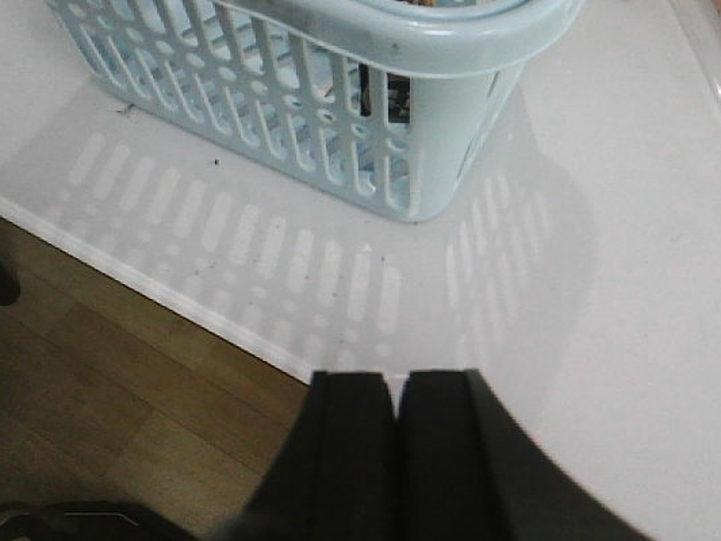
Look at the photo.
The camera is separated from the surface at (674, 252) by 39.5 cm.
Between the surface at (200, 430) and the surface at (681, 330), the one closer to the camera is the surface at (681, 330).
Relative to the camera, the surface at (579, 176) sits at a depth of 42.1 cm.
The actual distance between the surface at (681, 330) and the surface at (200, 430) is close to 88.5 cm.
